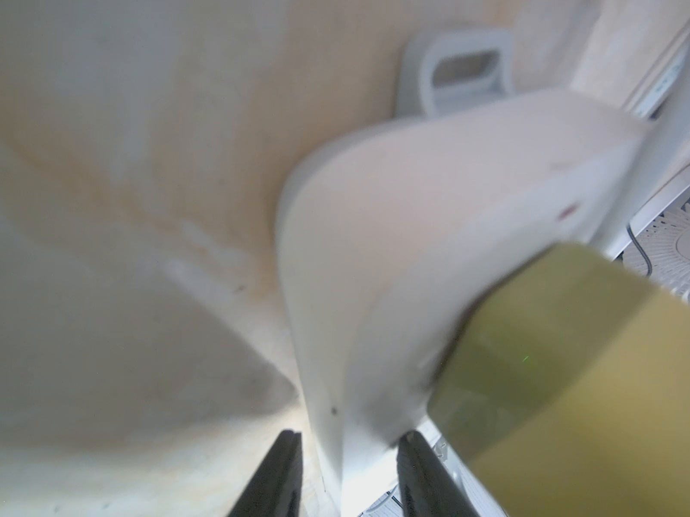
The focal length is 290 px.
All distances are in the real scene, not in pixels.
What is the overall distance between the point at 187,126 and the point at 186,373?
4.8 cm

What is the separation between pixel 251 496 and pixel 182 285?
4.7cm

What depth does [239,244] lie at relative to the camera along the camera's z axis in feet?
0.161

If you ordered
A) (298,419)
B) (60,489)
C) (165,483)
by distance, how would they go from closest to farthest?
(60,489)
(165,483)
(298,419)

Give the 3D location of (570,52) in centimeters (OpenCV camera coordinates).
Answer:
(5.5, -4.7, 7.4)

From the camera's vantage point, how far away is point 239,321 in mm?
60

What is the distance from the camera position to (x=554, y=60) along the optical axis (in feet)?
0.237

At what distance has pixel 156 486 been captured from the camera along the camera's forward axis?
0.268 feet

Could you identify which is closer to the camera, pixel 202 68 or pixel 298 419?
pixel 202 68

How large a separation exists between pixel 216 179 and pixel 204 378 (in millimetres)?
46

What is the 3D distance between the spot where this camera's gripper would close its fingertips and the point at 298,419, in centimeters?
2.4

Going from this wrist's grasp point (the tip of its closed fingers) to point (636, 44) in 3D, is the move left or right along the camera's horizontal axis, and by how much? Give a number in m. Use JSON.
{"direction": "right", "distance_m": 0.090}

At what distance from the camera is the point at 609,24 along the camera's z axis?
0.078 metres

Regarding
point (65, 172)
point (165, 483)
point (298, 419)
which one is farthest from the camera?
point (298, 419)

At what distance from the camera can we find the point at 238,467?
4.20 inches

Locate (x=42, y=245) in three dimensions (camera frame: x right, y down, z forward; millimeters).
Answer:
(-38, -2, 35)

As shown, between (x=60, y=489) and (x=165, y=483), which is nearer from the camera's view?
(x=60, y=489)

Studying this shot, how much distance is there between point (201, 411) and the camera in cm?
7.2

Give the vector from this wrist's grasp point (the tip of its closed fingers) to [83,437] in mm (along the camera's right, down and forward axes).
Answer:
(-49, -20, -39)

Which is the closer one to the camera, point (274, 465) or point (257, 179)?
point (257, 179)

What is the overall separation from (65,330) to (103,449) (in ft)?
0.118

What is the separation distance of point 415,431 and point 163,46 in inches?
4.01

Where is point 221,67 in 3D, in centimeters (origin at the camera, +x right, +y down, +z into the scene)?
(-1.5, -2.1, 3.4)

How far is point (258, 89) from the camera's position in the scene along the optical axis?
3.7cm

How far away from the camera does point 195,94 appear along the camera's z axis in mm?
35
